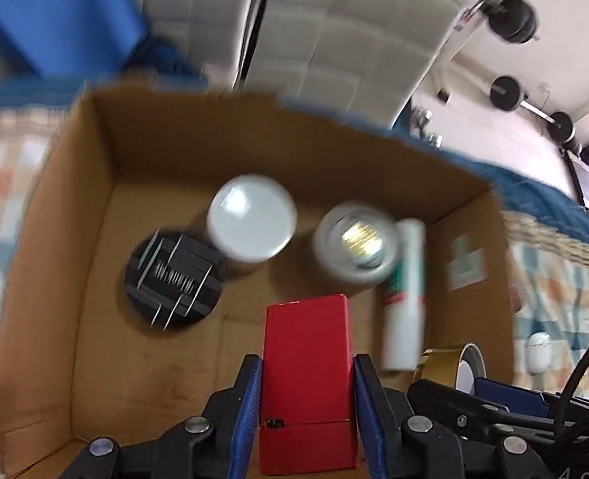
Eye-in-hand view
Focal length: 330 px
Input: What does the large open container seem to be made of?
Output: It seems to be made of brown cardboard.
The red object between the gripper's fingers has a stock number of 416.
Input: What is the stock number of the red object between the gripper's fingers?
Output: Its stock number is 416.
Input: How far back from the lens is point <319, 430>, in centimeters?
Output: 8.7 centimeters.
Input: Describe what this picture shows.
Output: A gripper holds a red block-shaped object over an open box containing several round items and a white tube, with patterned fabric around the box.
Input: Looking at this photo, is the open cardboard box at <37, 319> or point <218, 288> farther from where the picture was taken?
Output: Point <218, 288>.
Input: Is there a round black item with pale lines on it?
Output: Yes, there is.
Input: The red box at <307, 367> is how far from the camera, in centimeters?
Output: 10.0 centimeters.
